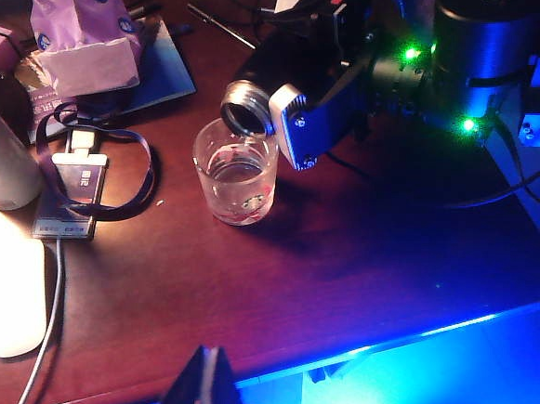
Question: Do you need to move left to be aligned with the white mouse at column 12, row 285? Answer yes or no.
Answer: yes

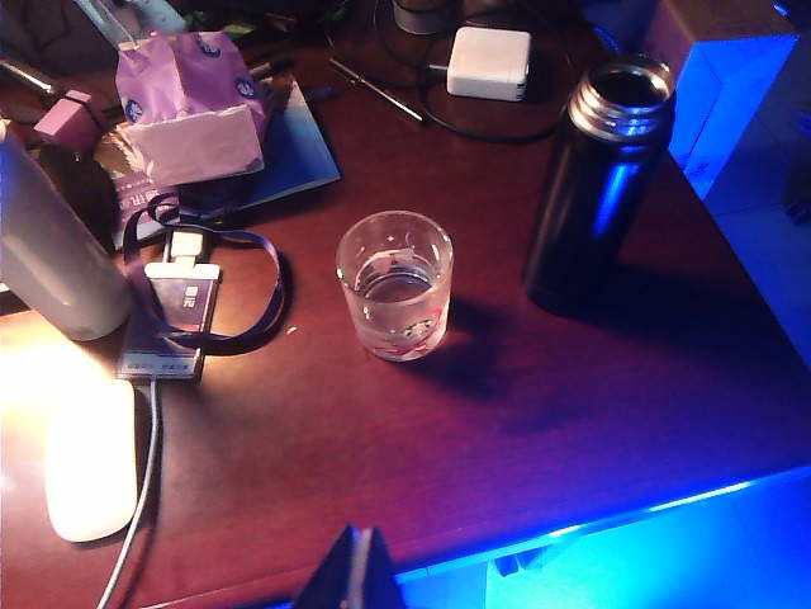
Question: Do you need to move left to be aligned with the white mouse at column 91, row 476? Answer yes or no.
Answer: yes

